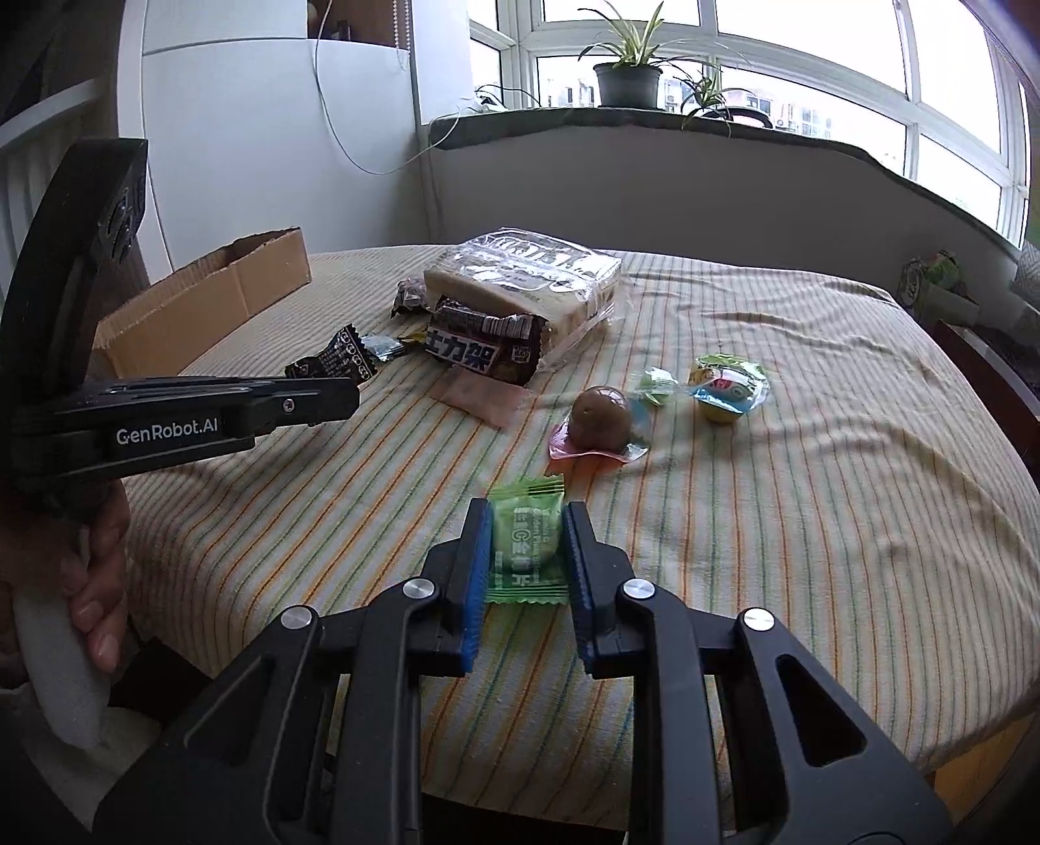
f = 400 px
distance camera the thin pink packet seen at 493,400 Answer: 179 mm
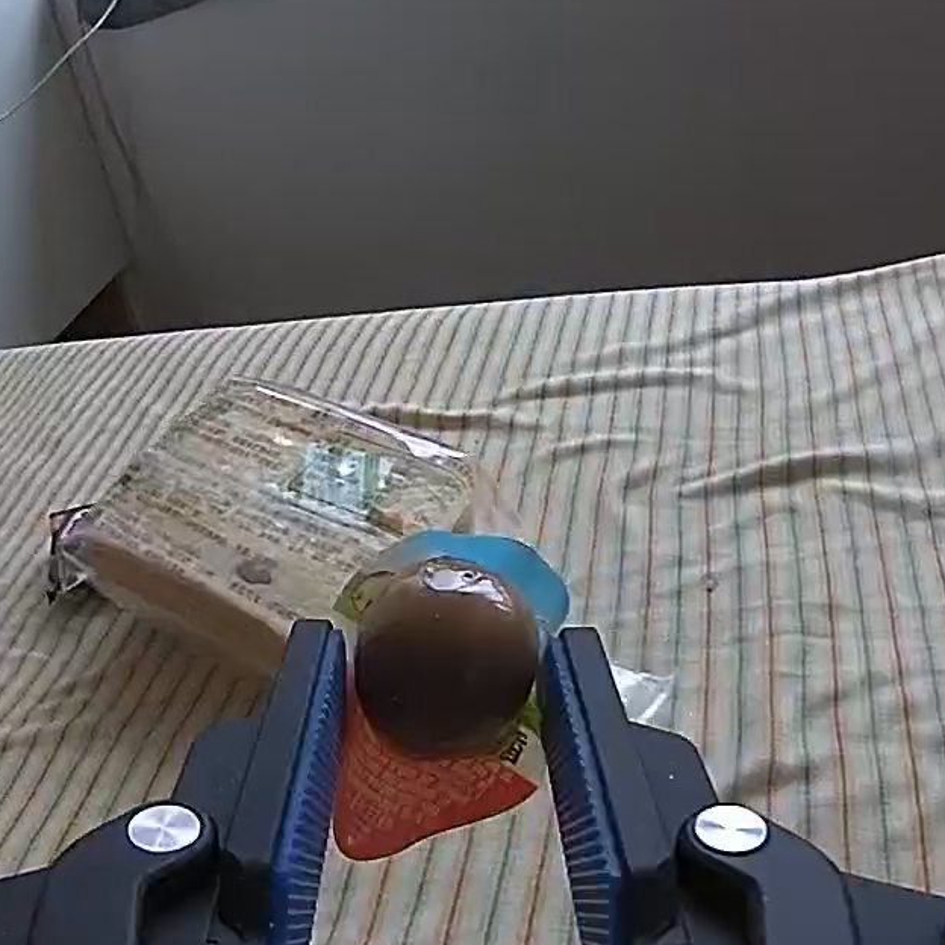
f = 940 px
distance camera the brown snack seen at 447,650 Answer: 109 mm
